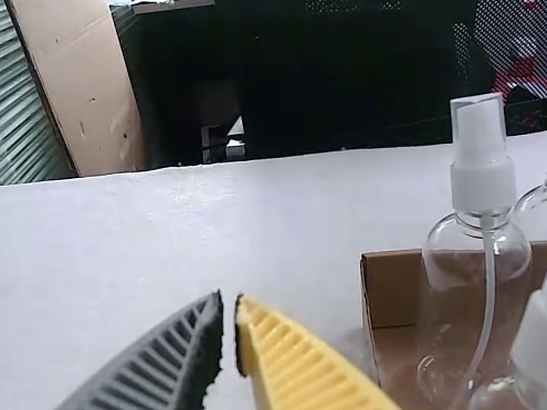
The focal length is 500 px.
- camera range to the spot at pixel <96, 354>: 31 cm
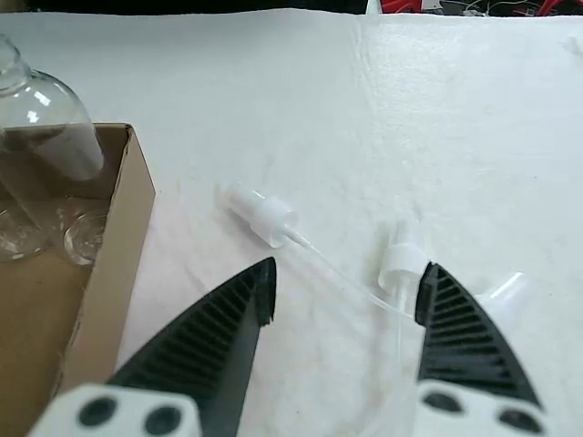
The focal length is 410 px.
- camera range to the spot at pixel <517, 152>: 26 cm
